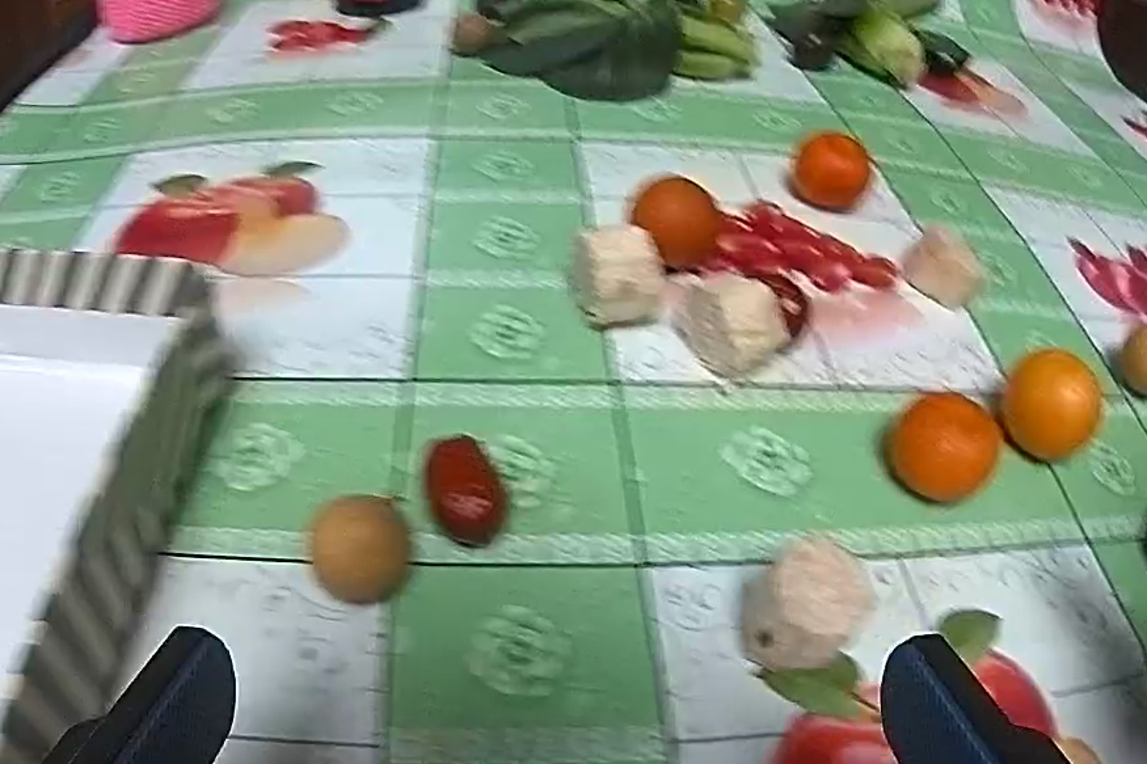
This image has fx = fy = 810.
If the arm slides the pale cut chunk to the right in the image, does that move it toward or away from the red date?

Away from

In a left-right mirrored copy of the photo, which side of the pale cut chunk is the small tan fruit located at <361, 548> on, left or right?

Right

